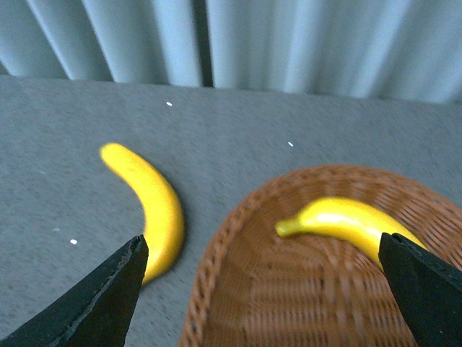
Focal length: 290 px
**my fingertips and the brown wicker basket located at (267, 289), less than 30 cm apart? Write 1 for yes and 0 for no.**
1

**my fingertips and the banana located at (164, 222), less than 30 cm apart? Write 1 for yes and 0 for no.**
1

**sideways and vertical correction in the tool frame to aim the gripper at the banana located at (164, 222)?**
left 7.5 cm, down 11.1 cm

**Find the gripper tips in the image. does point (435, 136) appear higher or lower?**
higher

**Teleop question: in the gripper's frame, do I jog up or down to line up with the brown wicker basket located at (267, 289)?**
down

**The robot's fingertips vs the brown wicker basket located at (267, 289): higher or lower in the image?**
higher

